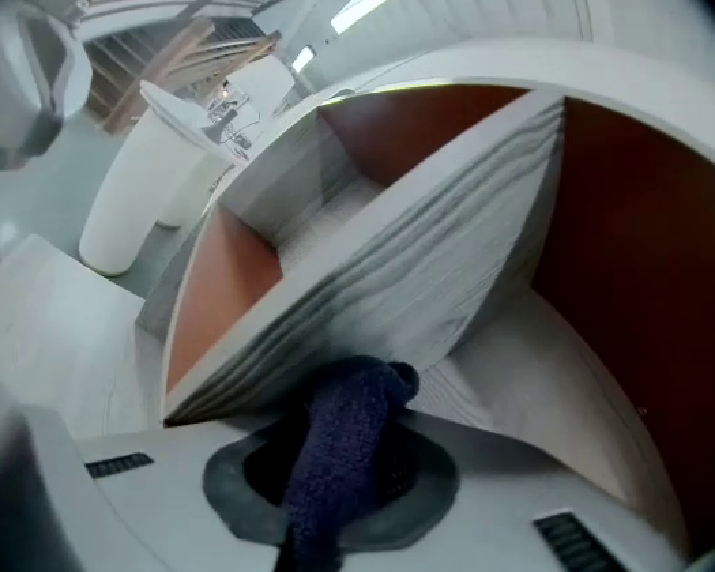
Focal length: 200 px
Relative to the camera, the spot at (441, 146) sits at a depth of 5 in.
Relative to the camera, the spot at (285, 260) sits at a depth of 13 in.
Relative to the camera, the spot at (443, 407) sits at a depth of 5 in.
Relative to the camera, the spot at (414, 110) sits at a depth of 5 in.
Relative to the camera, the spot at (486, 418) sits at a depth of 4 in.
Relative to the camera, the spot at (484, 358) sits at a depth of 5 in.
